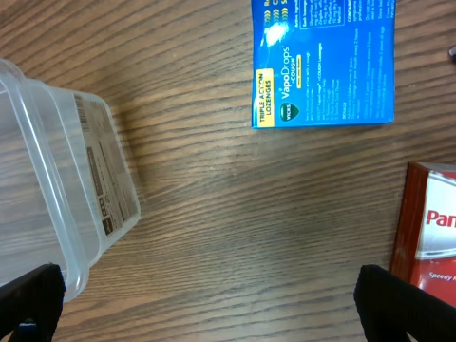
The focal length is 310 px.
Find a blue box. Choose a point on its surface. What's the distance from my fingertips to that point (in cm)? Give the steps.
Where the fingertips would meet: pixel (204, 282), depth: about 9.5 cm
Blue box: pixel (325, 82), depth: about 17.7 cm
Ahead = object depth - fingertip depth = 17.7 - 9.5 = 8.2 cm
Right of the fingertips: about 6.9 cm
Down from the fingertips: about -8.5 cm
Straight-line distance = sqrt(ahead^2 + right^2 + down^2) = sqrt(8.2^2 + 6.9^2 + (-8.5)^2) = 13.7 cm
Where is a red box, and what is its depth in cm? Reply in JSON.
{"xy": [451, 257], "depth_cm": 17.6}
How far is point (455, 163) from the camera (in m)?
0.194
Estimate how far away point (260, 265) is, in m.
0.238
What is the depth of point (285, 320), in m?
0.241
